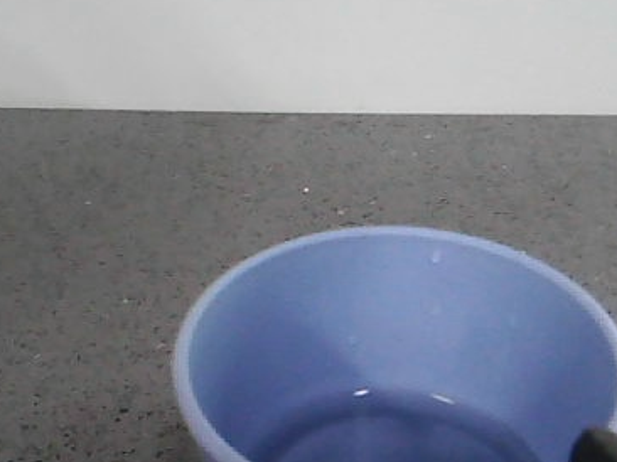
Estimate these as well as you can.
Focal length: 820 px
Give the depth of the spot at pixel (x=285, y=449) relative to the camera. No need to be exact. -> Approximately 190 mm.
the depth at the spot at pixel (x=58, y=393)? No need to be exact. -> Approximately 299 mm.
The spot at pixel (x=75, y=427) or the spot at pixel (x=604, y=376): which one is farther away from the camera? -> The spot at pixel (x=75, y=427).
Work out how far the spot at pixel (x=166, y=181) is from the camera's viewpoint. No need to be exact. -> Approximately 436 mm.
